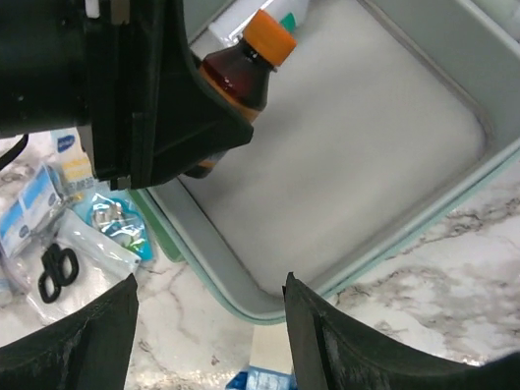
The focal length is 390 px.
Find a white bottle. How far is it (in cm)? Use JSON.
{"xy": [233, 27], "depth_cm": 29.0}
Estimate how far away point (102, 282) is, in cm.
34.4
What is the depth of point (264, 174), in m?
0.325
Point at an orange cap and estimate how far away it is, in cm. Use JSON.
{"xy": [267, 36], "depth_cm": 20.5}
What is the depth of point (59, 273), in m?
0.357
